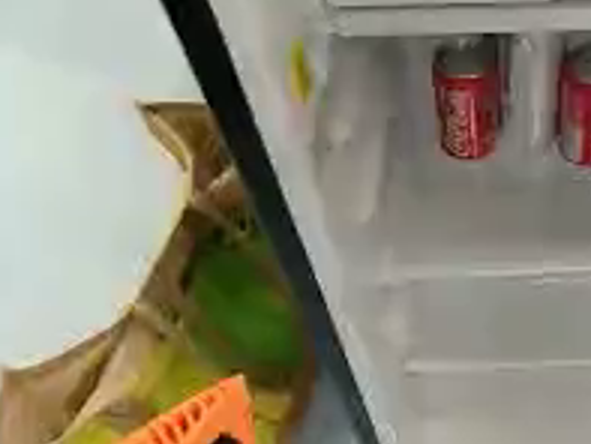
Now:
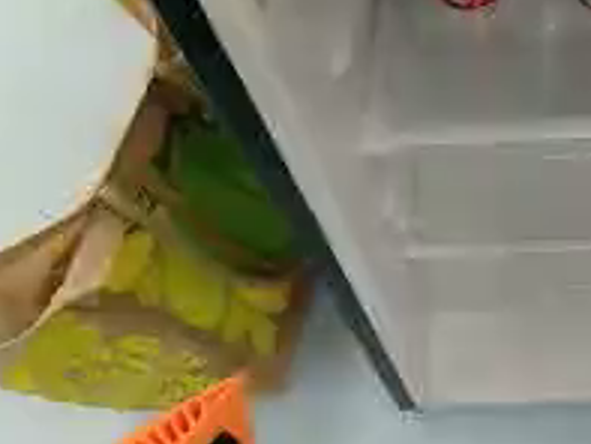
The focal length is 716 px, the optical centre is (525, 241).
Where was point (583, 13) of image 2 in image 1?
[564, 166]
